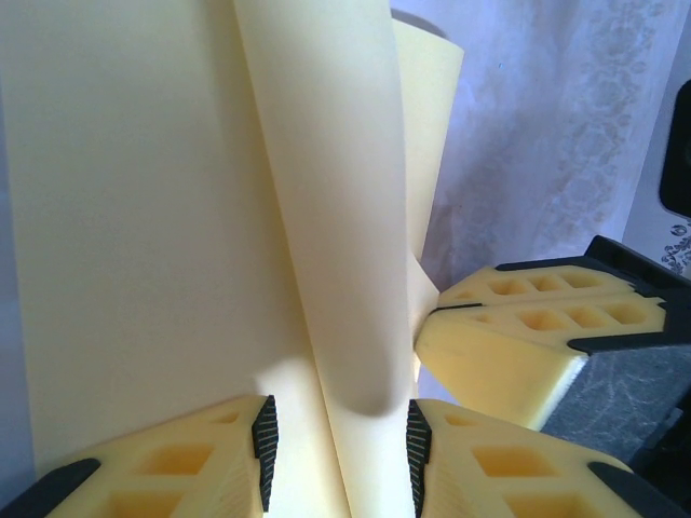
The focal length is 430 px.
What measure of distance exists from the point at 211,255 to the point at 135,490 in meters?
0.038

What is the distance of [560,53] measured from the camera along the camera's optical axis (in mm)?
178

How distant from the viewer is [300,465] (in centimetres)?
11.4

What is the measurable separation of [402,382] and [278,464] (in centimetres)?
3.7

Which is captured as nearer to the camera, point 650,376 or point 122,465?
point 122,465

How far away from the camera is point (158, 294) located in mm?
70

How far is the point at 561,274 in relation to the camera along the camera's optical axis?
5.36 inches

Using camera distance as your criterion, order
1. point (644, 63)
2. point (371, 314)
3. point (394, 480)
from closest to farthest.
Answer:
point (371, 314) → point (394, 480) → point (644, 63)

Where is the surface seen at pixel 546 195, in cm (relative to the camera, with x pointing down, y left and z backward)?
(-3.4, -10.6, -21.4)

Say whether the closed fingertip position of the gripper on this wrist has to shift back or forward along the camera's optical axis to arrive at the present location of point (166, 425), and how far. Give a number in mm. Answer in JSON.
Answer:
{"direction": "back", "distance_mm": 18}

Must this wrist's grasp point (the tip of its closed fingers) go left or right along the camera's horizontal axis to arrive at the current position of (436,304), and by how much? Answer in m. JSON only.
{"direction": "right", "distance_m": 0.029}

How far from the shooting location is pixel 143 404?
7.3 centimetres

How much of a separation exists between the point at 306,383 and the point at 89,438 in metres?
0.050

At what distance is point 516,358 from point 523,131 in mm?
105

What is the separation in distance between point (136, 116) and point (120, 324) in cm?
3.2

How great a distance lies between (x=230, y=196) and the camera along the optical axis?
76 millimetres

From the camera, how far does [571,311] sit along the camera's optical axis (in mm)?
115

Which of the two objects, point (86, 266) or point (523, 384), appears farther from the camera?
point (523, 384)

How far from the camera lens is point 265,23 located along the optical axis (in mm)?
69

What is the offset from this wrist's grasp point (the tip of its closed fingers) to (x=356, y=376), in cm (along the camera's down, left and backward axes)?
(-0.6, -0.4, -1.1)

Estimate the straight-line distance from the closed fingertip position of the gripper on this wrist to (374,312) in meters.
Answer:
0.024

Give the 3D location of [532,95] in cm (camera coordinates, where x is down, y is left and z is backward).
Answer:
(-6.7, -7.7, -16.8)

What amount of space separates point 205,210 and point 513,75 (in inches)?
5.03

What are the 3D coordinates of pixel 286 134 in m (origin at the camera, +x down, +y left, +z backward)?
(-0.024, 0.010, -0.078)

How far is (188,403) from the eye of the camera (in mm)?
80

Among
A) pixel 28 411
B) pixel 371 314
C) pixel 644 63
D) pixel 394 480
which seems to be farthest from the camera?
pixel 644 63

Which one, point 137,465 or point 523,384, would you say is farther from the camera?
point 523,384
